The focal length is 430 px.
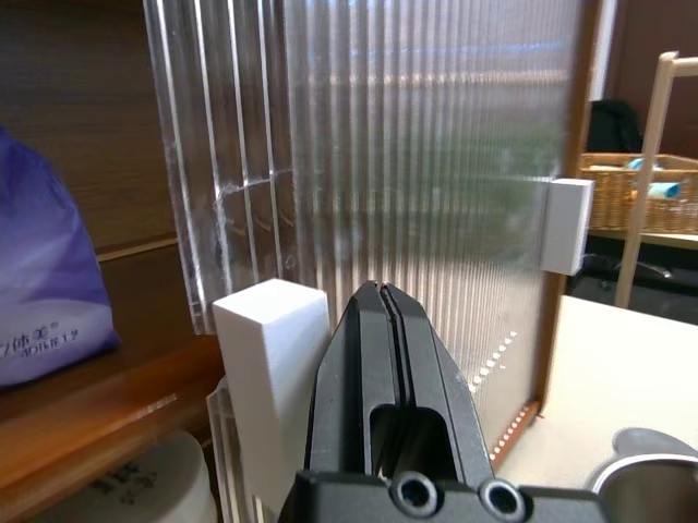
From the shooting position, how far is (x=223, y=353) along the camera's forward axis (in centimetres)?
9.0

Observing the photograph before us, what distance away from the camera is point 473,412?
0.070m

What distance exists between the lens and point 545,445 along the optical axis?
304 millimetres

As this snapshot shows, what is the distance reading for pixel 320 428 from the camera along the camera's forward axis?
65 millimetres

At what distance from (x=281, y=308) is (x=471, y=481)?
4.3 cm

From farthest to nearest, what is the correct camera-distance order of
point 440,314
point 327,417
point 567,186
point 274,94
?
point 567,186, point 440,314, point 274,94, point 327,417

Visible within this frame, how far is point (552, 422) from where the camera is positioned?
0.326 metres

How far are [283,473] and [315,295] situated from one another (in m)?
0.038

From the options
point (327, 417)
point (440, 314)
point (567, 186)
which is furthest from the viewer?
point (567, 186)

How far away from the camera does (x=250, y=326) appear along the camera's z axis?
0.263 feet

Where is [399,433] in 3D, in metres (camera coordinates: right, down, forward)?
(0.008, 0.028, 0.070)

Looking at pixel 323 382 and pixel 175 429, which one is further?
pixel 175 429

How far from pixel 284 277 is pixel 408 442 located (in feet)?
0.166

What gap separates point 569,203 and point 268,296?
0.226m

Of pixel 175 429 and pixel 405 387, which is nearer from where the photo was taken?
pixel 405 387

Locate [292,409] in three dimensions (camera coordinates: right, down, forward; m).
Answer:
(-0.011, 0.030, 0.087)

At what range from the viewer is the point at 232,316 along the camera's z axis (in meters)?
0.083

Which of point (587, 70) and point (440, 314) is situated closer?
point (440, 314)

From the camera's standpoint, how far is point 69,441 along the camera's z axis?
4.23 inches

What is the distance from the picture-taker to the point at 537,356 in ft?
1.059

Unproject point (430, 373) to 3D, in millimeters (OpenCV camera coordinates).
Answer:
(14, 19, 74)
